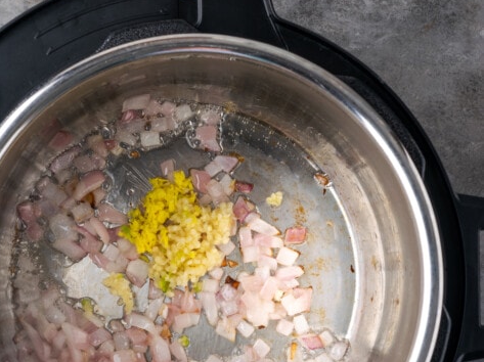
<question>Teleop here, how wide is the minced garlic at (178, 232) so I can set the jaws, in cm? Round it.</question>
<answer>Something like 6 cm.</answer>
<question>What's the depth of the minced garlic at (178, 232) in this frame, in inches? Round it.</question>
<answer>Somewhere near 22 in.</answer>
